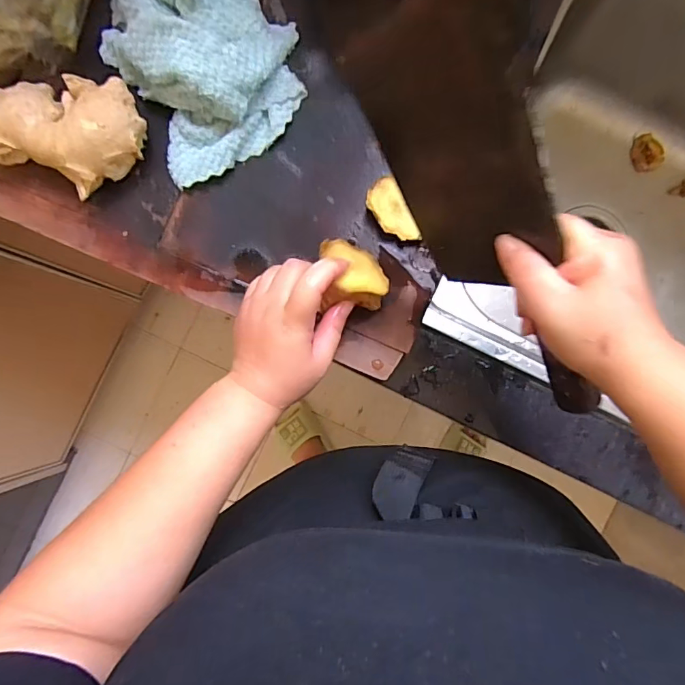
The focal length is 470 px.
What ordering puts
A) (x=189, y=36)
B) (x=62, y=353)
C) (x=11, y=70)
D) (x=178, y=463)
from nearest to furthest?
(x=178, y=463)
(x=189, y=36)
(x=11, y=70)
(x=62, y=353)

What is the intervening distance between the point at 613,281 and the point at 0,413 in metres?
1.084

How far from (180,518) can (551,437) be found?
0.323m

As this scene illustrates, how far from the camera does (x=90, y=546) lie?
290 mm

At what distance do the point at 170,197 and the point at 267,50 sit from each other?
0.459ft

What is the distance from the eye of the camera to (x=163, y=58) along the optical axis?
1.256ft

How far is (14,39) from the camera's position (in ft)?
1.294

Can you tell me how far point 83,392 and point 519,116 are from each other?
45.07 inches

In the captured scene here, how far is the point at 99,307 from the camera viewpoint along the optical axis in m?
1.105

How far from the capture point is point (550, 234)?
263mm

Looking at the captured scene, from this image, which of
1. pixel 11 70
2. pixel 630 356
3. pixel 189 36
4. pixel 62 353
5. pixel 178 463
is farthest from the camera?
pixel 62 353

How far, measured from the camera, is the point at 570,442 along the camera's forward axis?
0.424 meters

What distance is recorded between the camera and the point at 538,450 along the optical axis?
42.4 centimetres

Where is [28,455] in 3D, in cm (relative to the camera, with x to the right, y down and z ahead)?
(-66.5, 24.7, 101.6)

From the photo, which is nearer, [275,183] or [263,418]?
[263,418]

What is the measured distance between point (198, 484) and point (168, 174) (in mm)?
259

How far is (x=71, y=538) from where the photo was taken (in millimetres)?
292

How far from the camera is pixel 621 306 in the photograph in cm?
25.0

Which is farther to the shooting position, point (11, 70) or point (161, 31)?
point (11, 70)

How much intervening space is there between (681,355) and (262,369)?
0.865 ft

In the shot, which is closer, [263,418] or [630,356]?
[630,356]

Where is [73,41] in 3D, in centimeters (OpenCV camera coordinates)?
(-21.5, -23.9, 40.9)

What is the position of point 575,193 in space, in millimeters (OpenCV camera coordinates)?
(314, -196, 641)
